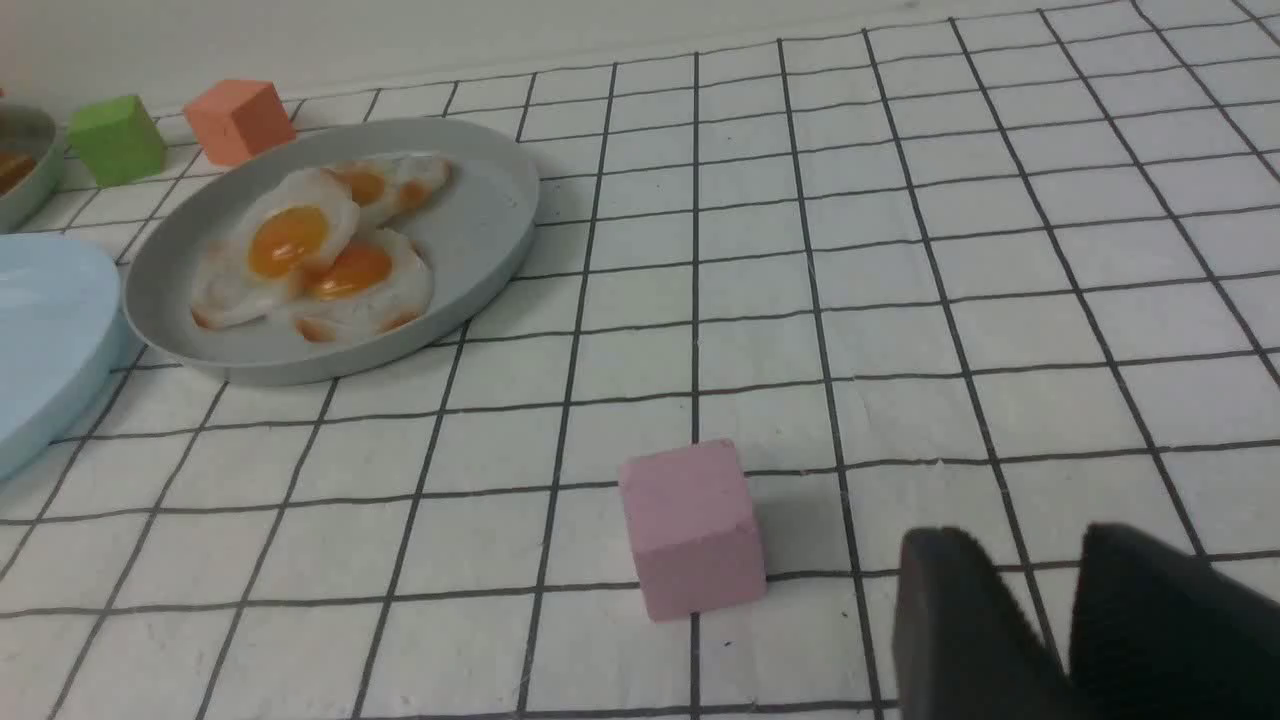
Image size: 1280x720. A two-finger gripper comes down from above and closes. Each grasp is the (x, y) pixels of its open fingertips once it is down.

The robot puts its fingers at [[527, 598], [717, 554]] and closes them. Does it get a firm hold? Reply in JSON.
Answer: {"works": false, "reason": "finger_hits_object"}

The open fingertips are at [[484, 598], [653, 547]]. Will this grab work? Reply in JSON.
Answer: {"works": false, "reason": "finger_hits_object"}

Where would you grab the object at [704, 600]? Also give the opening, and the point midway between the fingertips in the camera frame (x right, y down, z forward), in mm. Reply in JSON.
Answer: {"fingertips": [[600, 573], [788, 532]], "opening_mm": 57, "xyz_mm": [11, 53, 271]}

